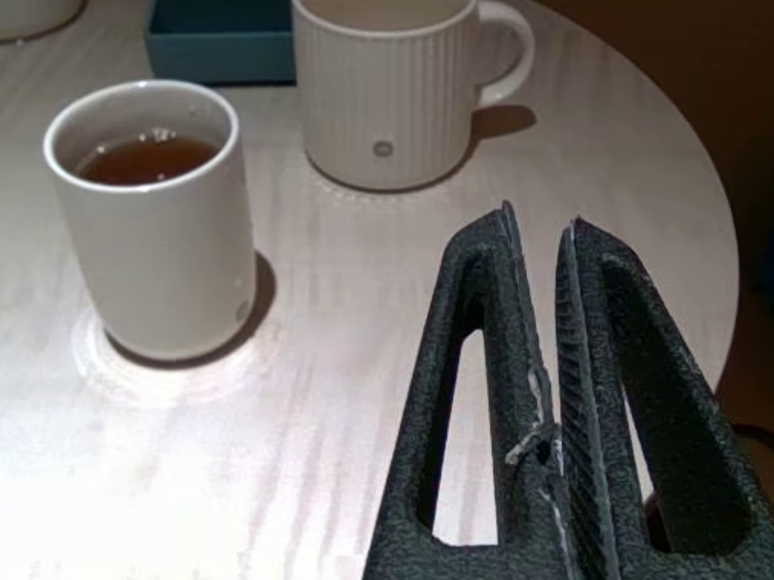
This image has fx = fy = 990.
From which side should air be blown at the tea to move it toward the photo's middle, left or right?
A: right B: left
B
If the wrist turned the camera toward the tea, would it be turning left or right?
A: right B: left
B
